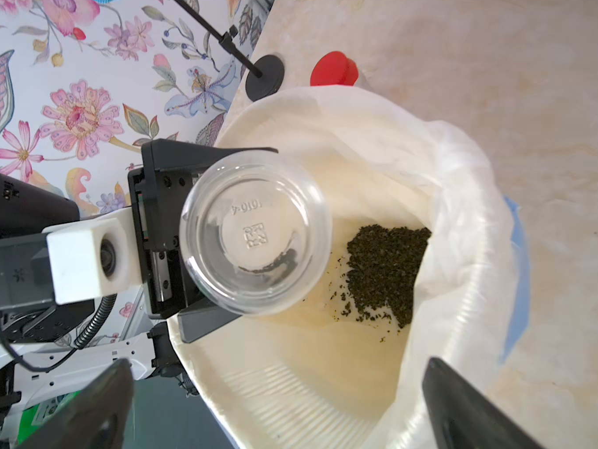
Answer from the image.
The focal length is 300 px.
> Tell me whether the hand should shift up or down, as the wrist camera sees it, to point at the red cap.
Up.
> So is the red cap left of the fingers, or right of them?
Right.
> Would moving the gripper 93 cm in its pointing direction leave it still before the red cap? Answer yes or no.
No.
